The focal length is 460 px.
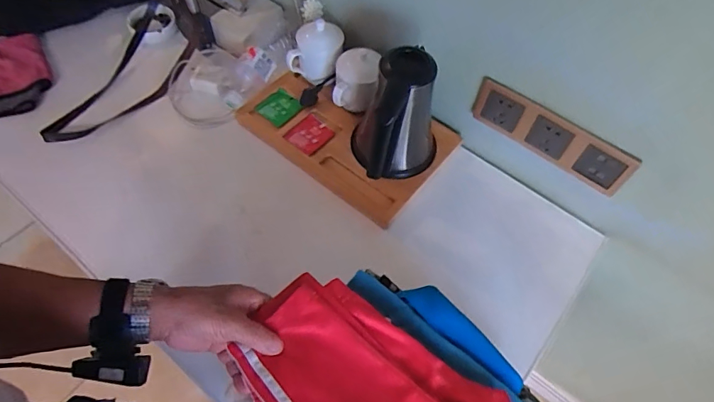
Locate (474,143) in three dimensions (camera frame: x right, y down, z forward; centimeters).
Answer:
(22.1, -10.9, 86.0)

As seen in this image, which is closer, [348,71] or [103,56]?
[348,71]

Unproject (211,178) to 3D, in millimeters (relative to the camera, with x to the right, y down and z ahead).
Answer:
(-264, -41, 831)

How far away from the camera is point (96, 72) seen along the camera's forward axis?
3.349 ft

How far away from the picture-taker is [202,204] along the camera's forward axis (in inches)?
32.29

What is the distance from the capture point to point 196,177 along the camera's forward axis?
832mm

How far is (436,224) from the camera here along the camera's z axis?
30.65 inches

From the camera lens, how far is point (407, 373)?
19.92 inches

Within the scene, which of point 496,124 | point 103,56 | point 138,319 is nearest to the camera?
point 138,319

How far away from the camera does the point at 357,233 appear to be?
2.532ft

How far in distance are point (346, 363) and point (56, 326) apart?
29.5 cm

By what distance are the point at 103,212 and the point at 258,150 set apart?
286 mm

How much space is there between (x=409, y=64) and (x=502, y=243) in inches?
13.35

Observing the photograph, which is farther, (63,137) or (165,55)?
(165,55)

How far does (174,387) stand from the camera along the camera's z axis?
1215mm

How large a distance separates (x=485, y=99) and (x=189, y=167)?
535mm

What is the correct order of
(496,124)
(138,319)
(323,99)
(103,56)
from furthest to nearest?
(103,56)
(323,99)
(496,124)
(138,319)

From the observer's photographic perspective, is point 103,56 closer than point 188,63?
No

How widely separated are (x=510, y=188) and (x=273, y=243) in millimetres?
443

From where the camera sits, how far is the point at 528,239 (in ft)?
2.581

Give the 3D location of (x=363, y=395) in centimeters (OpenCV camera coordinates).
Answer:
(0.6, 20.9, 49.2)

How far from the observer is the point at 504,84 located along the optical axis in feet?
2.393

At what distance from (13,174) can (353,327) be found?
2.193 feet
